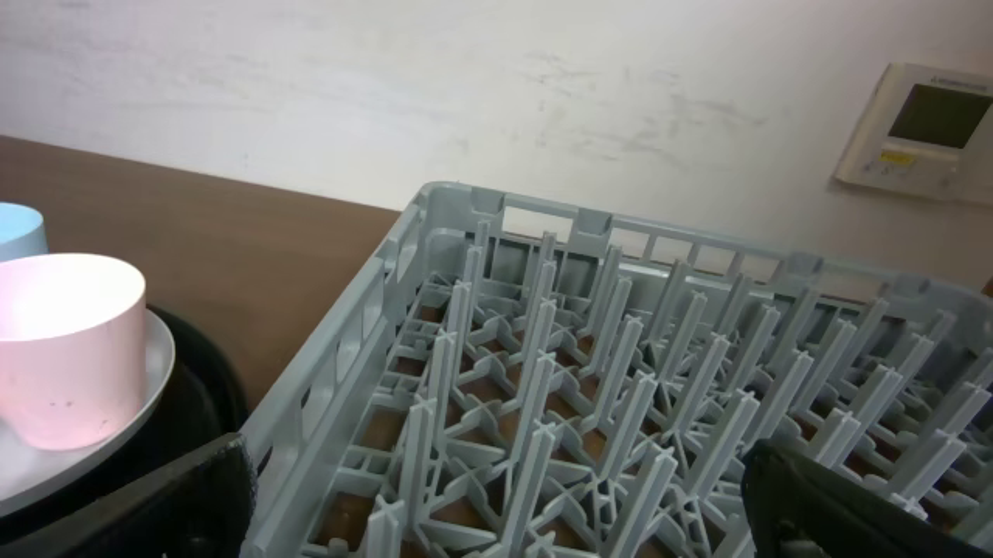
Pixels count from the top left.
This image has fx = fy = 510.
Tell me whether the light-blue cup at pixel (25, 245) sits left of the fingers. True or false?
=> true
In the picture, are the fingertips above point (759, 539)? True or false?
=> true
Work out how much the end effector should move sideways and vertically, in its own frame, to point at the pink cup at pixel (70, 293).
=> 23.2 centimeters left and 5.0 centimeters down
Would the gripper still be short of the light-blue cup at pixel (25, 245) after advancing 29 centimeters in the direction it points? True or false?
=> false
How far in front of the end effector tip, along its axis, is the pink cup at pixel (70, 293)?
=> about 17.1 centimeters
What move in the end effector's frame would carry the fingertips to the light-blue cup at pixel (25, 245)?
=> 26.2 centimeters left, 2.9 centimeters down and 18.7 centimeters forward
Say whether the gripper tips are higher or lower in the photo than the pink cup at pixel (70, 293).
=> lower
